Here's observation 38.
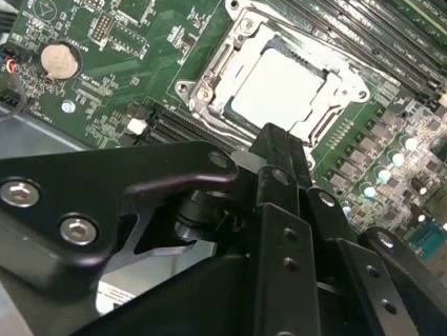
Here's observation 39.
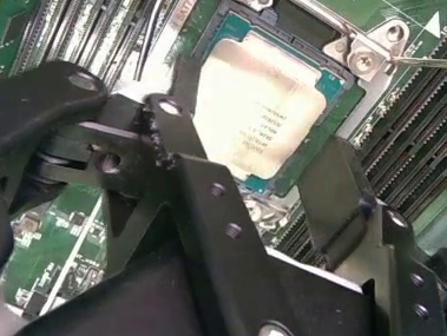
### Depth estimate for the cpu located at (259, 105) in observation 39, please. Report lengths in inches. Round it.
6 inches.

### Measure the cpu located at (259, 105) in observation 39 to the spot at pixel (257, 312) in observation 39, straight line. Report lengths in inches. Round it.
4 inches.

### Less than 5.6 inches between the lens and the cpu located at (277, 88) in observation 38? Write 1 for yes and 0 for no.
0

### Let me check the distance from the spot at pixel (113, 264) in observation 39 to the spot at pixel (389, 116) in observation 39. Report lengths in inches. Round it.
4 inches.

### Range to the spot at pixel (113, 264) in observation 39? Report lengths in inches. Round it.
4 inches.

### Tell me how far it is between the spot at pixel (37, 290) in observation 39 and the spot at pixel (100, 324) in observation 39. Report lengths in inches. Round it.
7 inches.

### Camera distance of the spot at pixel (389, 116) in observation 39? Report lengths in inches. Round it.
7 inches.

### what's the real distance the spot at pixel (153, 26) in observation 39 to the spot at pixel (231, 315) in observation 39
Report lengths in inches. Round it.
5 inches.

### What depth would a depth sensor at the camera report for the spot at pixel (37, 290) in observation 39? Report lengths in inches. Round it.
9 inches.

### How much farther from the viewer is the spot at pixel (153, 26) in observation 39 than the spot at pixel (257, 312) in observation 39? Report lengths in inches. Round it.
3 inches.

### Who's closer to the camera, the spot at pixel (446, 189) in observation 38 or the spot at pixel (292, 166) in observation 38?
The spot at pixel (292, 166) in observation 38.

